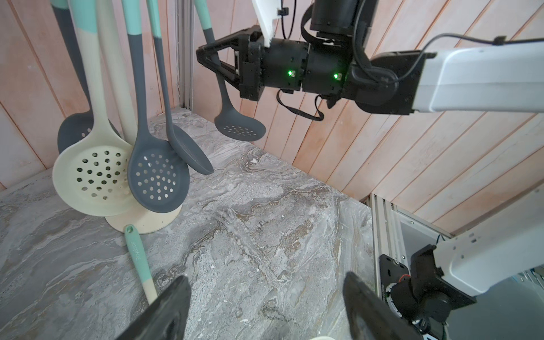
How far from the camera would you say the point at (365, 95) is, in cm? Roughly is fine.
23

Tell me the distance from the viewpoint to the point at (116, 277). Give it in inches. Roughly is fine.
12

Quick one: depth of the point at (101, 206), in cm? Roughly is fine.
26

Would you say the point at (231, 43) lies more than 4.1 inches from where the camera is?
yes

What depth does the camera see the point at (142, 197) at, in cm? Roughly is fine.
25

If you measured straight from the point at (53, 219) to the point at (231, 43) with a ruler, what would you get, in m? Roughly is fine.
0.40

